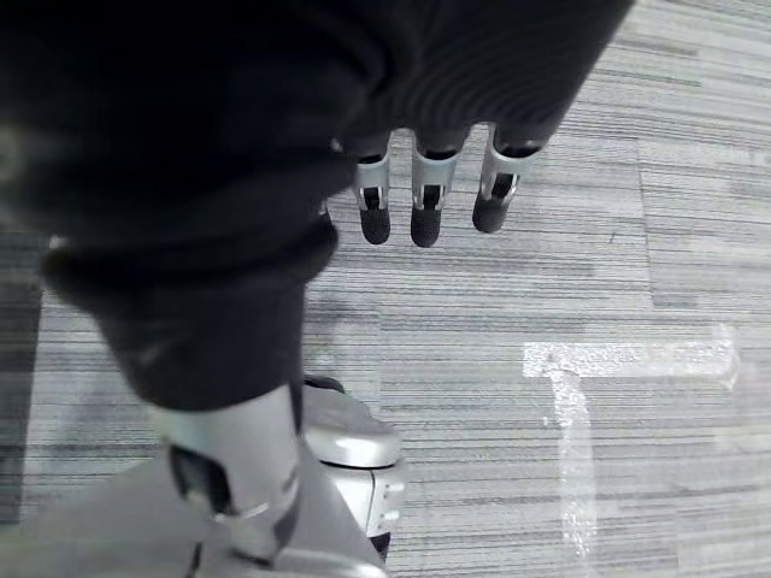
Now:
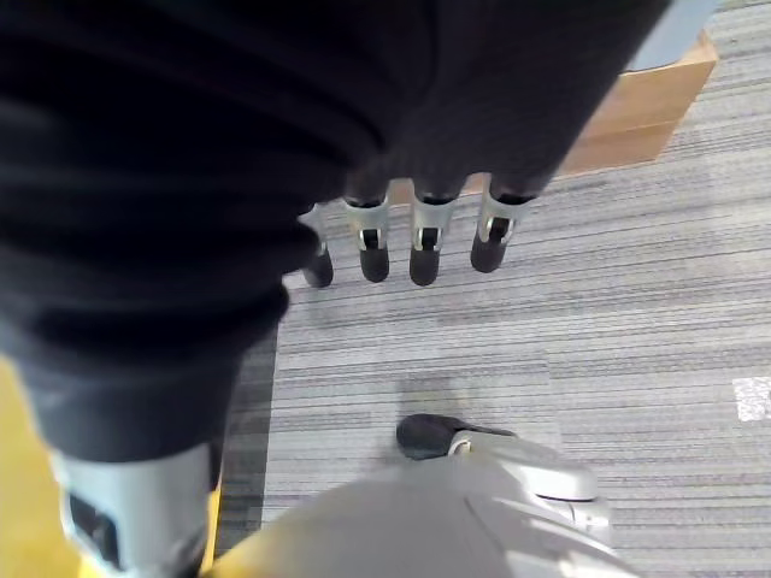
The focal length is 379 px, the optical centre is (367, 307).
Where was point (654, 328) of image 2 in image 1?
[475, 291]
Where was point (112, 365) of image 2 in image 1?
on the gripper
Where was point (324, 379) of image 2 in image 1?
hidden
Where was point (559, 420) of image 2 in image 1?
[381, 370]
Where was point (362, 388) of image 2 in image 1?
hidden
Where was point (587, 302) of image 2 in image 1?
[425, 259]
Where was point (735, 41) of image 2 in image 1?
hidden
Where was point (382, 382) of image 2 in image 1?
hidden
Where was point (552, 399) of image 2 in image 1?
[378, 349]
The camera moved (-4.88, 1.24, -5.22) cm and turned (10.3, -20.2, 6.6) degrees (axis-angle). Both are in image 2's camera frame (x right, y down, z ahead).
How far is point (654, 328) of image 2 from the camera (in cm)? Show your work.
Match in image 1: (475, 291)
Lens distortion: small
Without the rotation = (475, 291) rotated by (-10.3, 20.2, -6.6) degrees = (646, 340)
Parallax in y = 340 - 328 = 12 px
Pixels from centre = 340 - 307 = 33 px
Depth = (focal length · move down - pixels from centre · move ahead) / parallax = (379 · 1.24 - 33 · (-5.22)) / 12 = (469.96 - (-172.26)) / 12 = 642.22 / 12 = 53.5 cm
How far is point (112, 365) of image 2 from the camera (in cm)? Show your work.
Match in image 1: it moves with the camera, so can't triangulate
Depth by eye ≈ 4.8 cm
